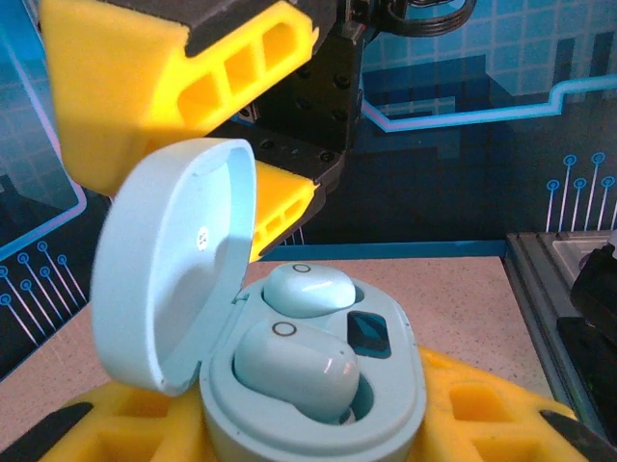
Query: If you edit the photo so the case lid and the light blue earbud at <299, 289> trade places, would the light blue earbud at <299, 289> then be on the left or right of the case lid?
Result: left
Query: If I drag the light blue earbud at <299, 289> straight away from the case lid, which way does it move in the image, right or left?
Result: right
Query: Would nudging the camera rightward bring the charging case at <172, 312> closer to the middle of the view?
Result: no
